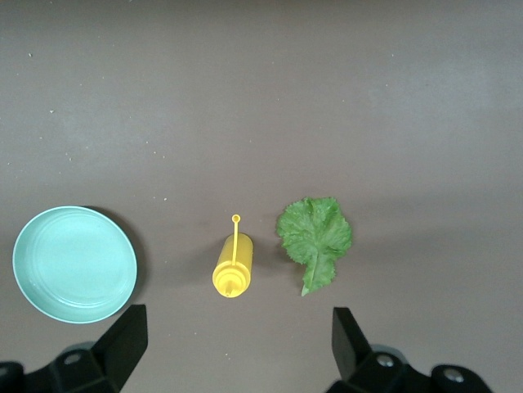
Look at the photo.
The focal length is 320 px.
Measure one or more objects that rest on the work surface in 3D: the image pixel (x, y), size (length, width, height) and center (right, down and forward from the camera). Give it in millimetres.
- yellow plastic bottle: [231, 276]; [67, 45, 160]; [-32, 75, 451] mm
- green leaf: [315, 233]; [150, 109, 23]; [94, 77, 521] mm

